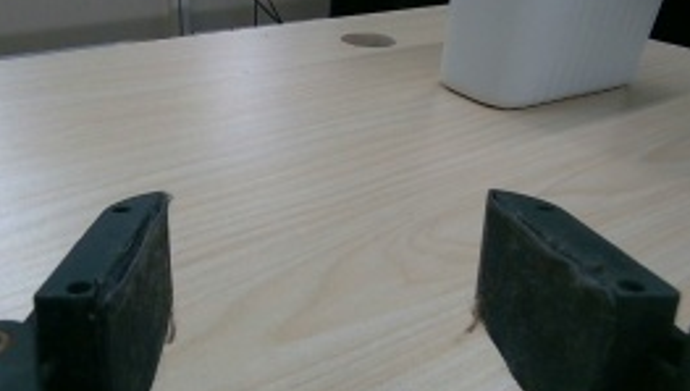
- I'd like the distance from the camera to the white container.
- 13.8 in.
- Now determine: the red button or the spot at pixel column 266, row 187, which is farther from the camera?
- Not in frame.
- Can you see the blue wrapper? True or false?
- False.
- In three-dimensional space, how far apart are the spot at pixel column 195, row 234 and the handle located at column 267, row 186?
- No handle visible.
